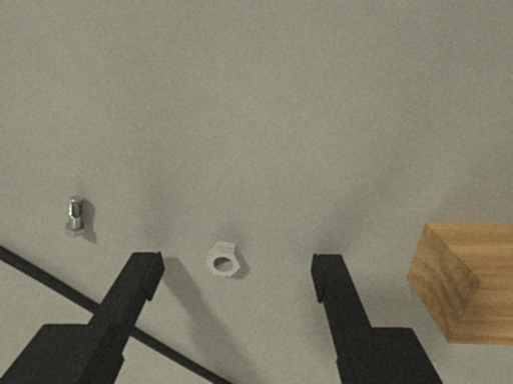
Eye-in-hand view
**What's the depth to the nut?**
That's 13.5 centimetres.

**What's the depth to the bolt?**
That's 12.2 centimetres.

**What's the depth to point (47,105)?**
That's 10.3 centimetres.

**What's the depth to the block?**
That's 9.4 centimetres.

